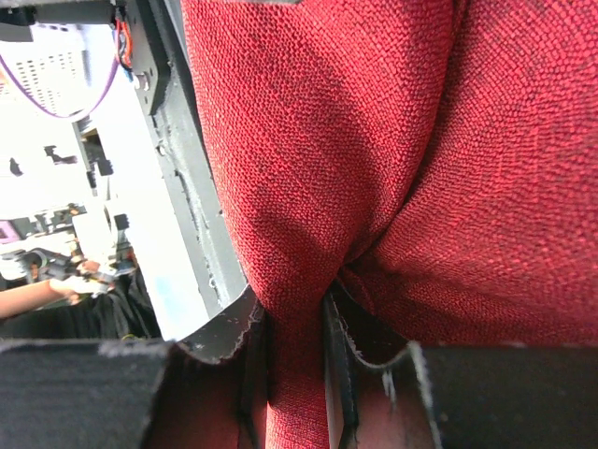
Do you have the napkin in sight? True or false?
True.
